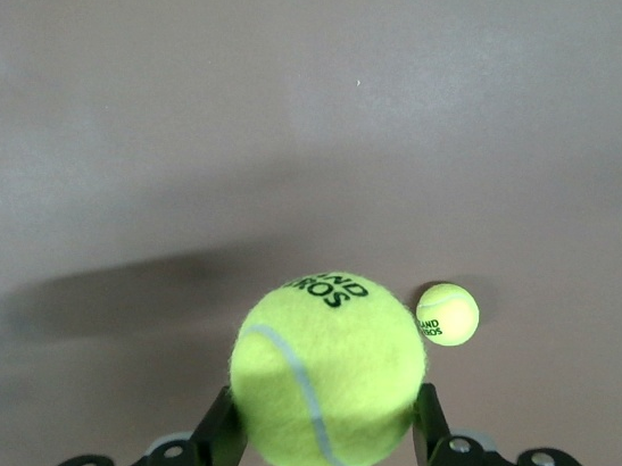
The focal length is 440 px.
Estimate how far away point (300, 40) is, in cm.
44.1
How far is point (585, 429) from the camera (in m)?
0.561
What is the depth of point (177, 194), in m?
0.477
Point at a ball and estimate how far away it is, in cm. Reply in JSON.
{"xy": [328, 388], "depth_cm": 12.6}
